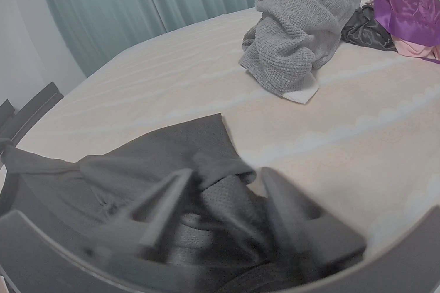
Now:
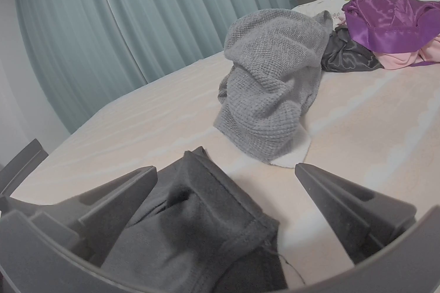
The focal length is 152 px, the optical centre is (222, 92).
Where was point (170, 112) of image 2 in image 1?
[194, 55]
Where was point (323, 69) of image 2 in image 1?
[342, 39]
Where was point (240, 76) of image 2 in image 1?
[268, 23]
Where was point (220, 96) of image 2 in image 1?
[244, 44]
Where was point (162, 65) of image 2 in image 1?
[184, 17]
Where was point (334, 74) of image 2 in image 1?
[351, 45]
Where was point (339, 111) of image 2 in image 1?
[347, 72]
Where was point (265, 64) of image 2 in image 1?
[293, 16]
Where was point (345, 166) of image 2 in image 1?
[343, 110]
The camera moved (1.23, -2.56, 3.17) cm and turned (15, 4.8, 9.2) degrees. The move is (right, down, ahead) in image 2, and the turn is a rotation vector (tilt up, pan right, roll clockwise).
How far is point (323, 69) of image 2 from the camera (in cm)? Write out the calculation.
In image 1: (342, 39)
Lens distortion: too large to triangulate
Depth: about 23.0 cm
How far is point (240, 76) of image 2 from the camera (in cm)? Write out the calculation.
In image 1: (268, 23)
Lens distortion: too large to triangulate
Depth: about 16.0 cm
